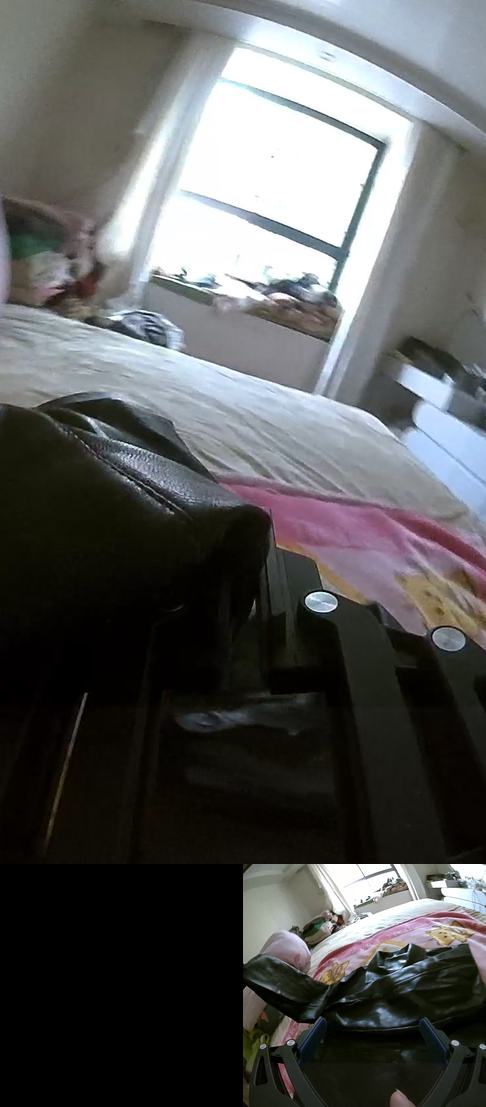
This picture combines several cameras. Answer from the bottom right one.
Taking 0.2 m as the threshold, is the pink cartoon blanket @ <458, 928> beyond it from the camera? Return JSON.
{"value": true}
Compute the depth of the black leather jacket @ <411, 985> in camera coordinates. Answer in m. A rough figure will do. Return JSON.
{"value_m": 0.23}
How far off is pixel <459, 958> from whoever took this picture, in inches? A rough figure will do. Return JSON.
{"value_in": 8}
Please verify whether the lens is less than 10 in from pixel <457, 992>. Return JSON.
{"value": true}
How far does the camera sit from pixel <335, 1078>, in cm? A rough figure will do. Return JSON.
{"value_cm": 17}
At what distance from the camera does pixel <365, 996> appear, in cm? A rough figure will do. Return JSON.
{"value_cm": 28}
